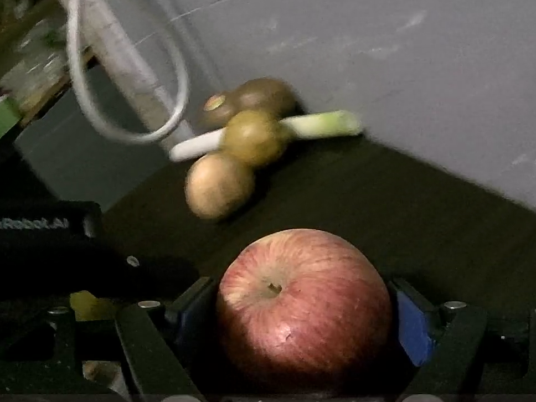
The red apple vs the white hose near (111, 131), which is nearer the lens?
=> The red apple
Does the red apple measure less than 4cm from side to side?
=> No
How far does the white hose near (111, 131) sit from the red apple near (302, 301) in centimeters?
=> 56.9cm
